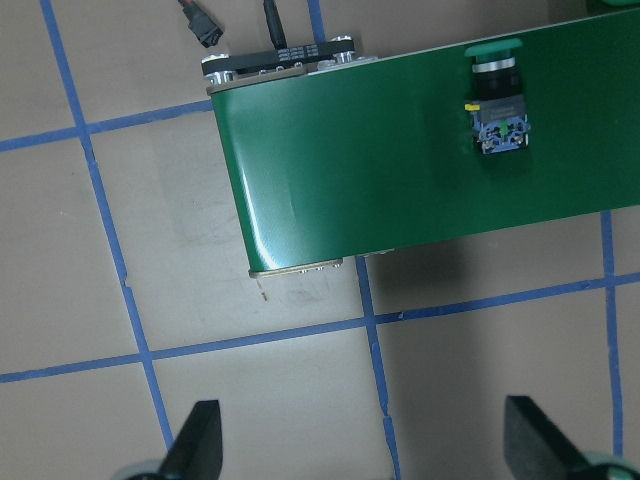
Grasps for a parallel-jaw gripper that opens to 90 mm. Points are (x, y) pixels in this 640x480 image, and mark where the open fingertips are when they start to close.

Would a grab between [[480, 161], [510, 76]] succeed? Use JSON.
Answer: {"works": false, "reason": "finger_hits_object"}

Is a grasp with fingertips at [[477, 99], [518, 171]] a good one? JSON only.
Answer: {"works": false, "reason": "finger_hits_object"}

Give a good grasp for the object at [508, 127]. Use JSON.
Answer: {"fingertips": [[453, 101], [536, 94]]}

